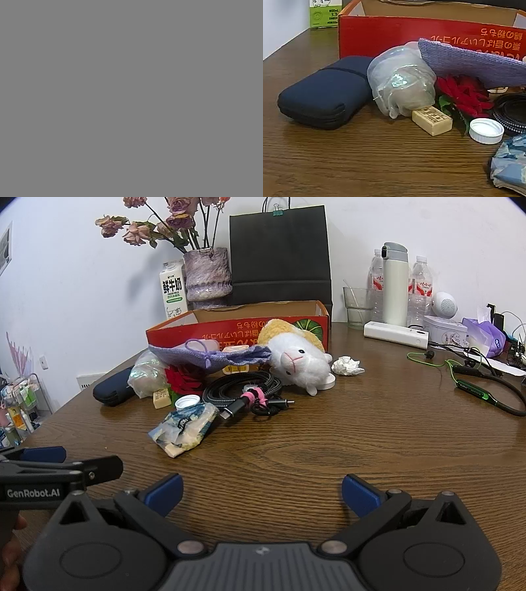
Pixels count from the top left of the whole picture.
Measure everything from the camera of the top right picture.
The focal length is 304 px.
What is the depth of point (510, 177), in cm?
19.5
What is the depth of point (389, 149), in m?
0.234
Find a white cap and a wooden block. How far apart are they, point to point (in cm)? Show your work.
White cap: pixel (486, 130), depth ~ 25.1 cm
Wooden block: pixel (432, 120), depth ~ 25.5 cm
Offset in the image plane ~ 4.6 cm
Depth offset = 25.5 - 25.1 = 0.4 cm
Total distance = sqrt(offset in the image plane**2 + depth offset**2) = sqrt(4.6**2 + 0.4**2) = 4.6 cm
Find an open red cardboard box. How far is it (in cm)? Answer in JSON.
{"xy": [390, 31], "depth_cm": 35.3}
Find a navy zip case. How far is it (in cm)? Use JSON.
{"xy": [321, 97], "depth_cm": 24.6}
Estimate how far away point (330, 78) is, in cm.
27.4
